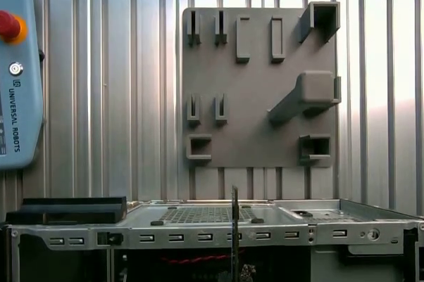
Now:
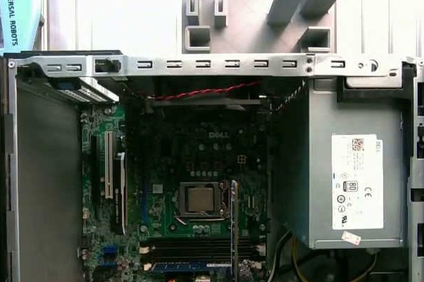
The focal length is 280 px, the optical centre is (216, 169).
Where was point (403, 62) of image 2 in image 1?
[405, 230]
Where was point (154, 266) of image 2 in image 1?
out of view
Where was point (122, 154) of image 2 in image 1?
[124, 275]
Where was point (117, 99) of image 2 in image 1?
hidden
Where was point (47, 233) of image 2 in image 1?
out of view
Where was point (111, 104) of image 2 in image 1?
hidden
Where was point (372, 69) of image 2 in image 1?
[374, 237]
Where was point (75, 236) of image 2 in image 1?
out of view
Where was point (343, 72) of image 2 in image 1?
[345, 240]
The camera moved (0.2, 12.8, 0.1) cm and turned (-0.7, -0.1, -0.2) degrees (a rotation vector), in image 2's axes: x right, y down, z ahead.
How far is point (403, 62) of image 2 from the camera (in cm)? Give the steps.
Match in image 1: (405, 230)
Lens distortion: small
Corrected for the turn = (405, 230) rotated by (0.7, 0.1, 0.2) degrees = (405, 227)
Parallax in y = 227 - 62 = 165 px
Pixels from centre = 227 - 169 = 58 px
Depth = (focal length × move down - pixels from centre × move ahead) / parallax = (280 × 12.8 - 58 × 0.1) / 165 = (3584 - 5.8) / 165 = 3578.2 / 165 = 21.7 cm
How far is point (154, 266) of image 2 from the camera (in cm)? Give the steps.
Match in image 1: out of view, so can't triangulate
Depth by eye ≈ 34.8 cm
